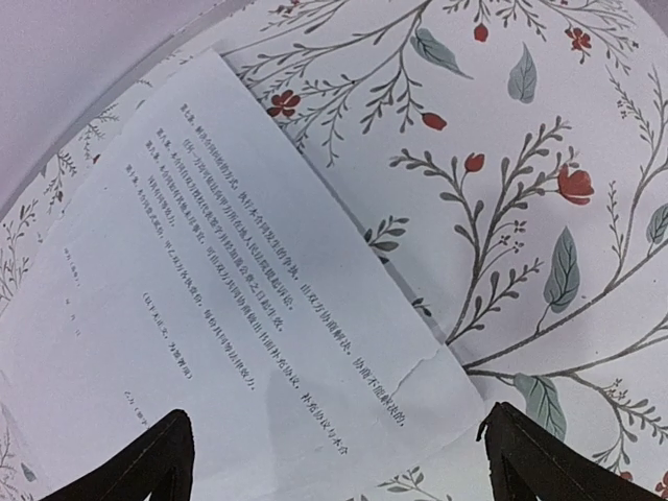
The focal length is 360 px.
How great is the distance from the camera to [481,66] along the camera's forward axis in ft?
0.429

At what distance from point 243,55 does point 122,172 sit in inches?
3.62

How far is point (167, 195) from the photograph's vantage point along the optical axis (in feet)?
0.529

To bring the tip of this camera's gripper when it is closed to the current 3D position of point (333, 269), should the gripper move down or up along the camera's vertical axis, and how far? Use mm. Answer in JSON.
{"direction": "up", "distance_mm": 44}

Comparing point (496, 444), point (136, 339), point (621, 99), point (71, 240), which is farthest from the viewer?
point (71, 240)

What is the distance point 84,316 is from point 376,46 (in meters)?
0.213

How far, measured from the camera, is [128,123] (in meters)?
0.175

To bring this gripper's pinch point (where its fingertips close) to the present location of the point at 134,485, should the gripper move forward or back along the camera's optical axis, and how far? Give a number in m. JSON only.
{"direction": "back", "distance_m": 0.035}

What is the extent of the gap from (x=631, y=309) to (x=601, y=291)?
17mm

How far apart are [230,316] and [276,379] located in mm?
33

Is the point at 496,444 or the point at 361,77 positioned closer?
the point at 496,444

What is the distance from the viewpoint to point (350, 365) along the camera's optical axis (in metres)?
0.132

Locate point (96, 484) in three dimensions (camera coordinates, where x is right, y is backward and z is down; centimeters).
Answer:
(-5.0, -5.1, 5.0)

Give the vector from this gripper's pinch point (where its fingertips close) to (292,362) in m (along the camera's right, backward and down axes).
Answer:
(-0.019, -0.044, -0.006)

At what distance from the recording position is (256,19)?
16.1 cm

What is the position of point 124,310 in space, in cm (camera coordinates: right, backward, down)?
(-11.0, -16.2, 3.2)

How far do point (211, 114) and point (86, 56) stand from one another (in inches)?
4.48

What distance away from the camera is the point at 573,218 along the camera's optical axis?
11.7cm

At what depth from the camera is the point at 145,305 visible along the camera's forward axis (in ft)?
0.519

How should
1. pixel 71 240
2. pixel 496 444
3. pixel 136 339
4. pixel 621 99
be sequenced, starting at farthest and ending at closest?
pixel 71 240 > pixel 136 339 > pixel 621 99 > pixel 496 444

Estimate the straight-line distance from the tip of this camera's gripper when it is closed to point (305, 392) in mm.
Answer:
44

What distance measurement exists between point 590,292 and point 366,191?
98 mm

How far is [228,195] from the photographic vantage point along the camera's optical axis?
152mm

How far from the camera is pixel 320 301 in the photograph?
0.137 metres

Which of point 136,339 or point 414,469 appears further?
point 136,339

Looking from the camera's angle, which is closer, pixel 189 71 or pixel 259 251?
pixel 259 251

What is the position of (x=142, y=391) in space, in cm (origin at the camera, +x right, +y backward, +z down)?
(-10.0, -15.5, 7.4)
